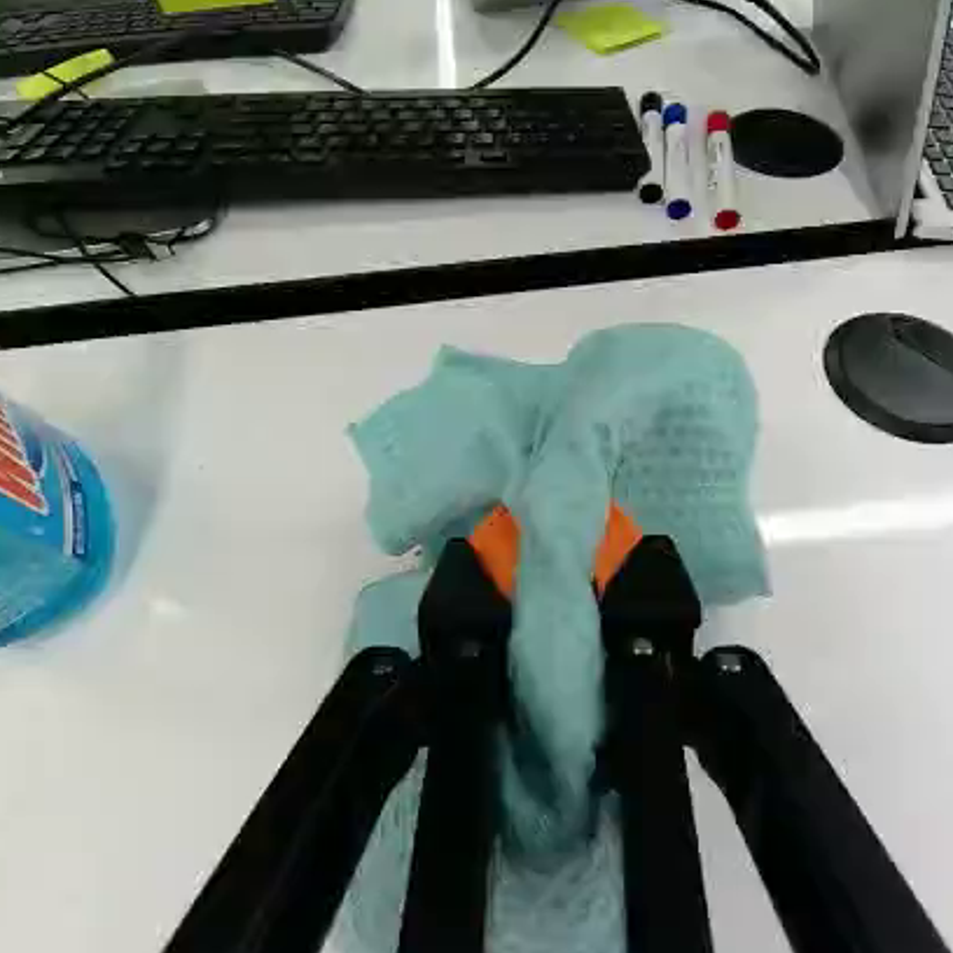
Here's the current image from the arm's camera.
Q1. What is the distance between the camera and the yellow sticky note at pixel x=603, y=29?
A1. ~51.3 cm

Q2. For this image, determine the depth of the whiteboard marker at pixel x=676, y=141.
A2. ~39.7 cm

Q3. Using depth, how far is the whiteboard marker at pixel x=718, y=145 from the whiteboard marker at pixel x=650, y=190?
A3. ~6.8 cm

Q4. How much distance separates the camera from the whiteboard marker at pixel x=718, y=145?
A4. ~39.3 cm

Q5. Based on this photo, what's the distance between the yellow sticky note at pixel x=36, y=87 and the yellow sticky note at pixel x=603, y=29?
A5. ~47.9 cm

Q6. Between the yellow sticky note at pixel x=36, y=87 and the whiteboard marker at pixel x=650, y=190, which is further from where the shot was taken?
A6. the yellow sticky note

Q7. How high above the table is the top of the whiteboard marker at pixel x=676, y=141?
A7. ~2.0 cm

